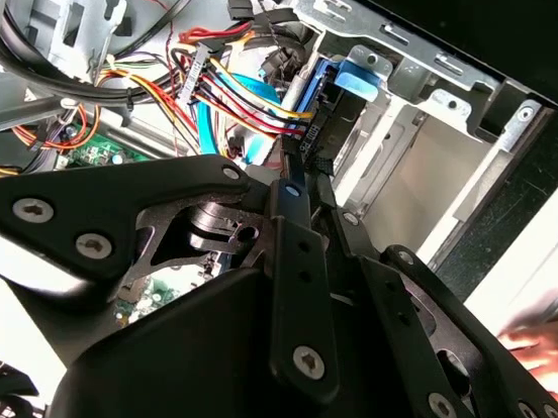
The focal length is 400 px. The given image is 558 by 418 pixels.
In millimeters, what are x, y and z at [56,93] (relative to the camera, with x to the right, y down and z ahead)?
(-134, -69, 236)

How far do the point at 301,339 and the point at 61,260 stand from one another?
42 mm

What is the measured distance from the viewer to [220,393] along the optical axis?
0.205 ft

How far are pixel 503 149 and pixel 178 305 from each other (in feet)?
0.447

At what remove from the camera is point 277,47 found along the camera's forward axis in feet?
0.914

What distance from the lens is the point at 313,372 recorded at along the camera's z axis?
0.211 feet

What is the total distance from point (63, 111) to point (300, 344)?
0.977 ft

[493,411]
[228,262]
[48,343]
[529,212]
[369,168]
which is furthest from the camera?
[369,168]

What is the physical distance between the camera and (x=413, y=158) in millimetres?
290

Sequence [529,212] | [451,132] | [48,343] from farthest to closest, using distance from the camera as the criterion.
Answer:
[451,132]
[529,212]
[48,343]

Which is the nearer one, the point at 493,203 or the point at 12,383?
the point at 493,203

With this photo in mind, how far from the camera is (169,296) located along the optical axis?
0.377 metres

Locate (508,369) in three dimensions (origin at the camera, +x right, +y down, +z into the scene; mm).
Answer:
(53, 37, 92)

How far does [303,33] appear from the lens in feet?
0.836

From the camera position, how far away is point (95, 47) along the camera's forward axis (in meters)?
0.254

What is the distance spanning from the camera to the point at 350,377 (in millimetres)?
75

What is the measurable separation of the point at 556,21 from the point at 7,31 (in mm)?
231

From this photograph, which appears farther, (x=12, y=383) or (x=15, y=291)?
(x=12, y=383)

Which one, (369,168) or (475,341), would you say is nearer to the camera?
(475,341)

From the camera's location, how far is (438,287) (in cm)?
11.2

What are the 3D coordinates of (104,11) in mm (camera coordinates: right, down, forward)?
(-109, -124, 244)

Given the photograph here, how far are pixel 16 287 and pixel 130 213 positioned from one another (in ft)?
0.075

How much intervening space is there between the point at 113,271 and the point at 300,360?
35mm
